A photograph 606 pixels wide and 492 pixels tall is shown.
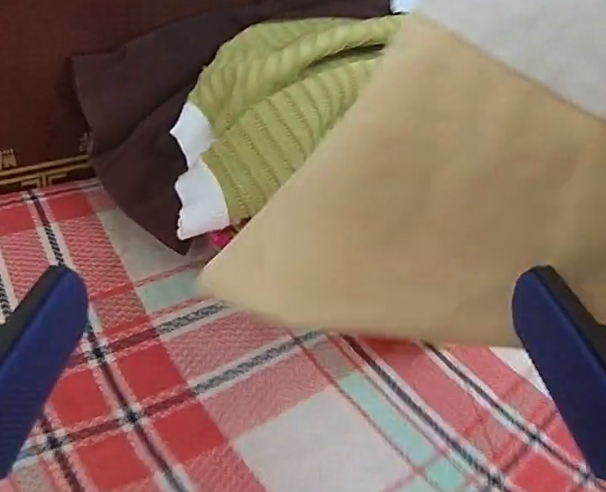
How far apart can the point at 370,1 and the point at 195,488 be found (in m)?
0.465

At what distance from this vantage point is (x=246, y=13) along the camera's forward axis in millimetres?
422

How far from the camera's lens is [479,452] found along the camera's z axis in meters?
0.313

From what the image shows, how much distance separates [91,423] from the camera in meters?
0.287

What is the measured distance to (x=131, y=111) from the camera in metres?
0.373

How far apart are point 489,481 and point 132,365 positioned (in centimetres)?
24.2

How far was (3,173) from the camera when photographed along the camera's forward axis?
1.255 ft

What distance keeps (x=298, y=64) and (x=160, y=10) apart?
139 millimetres

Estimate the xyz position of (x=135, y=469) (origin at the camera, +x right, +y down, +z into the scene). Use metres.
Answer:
(-0.095, 0.136, 0.273)

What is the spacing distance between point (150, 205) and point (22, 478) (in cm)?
21.1

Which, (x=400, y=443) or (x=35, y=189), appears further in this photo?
(x=35, y=189)

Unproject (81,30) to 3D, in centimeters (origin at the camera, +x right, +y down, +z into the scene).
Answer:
(-17.4, -16.0, 34.8)

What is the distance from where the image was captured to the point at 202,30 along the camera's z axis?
40.3cm

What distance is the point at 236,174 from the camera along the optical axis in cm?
30.9

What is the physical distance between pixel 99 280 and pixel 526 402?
0.326 meters

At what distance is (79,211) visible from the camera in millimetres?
403

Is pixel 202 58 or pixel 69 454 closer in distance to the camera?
pixel 69 454

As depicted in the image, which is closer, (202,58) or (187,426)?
(187,426)

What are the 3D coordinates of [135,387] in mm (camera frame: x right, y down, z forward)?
(-106, 95, 313)

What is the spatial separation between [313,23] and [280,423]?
0.312 meters

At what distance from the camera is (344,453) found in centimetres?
30.7
